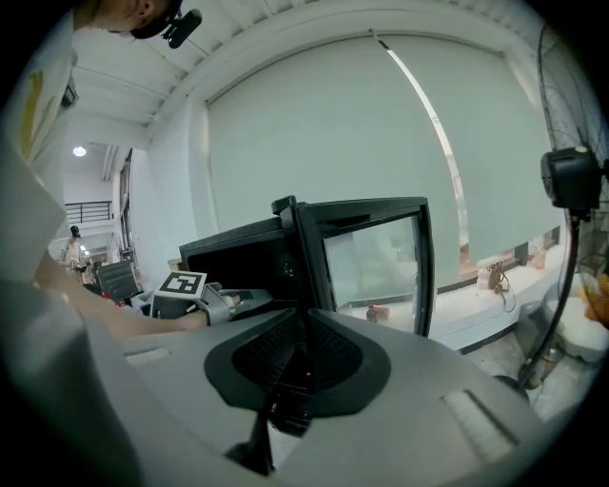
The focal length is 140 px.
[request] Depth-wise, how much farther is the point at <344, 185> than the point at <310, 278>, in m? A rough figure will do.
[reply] I'd say 0.64 metres.
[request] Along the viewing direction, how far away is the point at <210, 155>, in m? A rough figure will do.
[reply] The depth is 1.02 metres.
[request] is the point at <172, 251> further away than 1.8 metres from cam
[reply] no
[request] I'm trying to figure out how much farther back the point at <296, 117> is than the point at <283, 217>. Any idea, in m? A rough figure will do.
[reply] It's 0.62 metres deeper.
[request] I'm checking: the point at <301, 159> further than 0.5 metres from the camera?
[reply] yes
